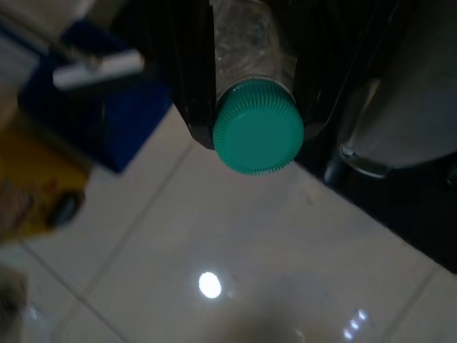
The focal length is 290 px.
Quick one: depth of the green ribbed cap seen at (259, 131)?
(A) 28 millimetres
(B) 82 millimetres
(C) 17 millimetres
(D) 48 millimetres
(B) 82 millimetres
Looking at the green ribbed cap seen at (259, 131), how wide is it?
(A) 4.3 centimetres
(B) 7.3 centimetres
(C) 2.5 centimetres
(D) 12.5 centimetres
(C) 2.5 centimetres
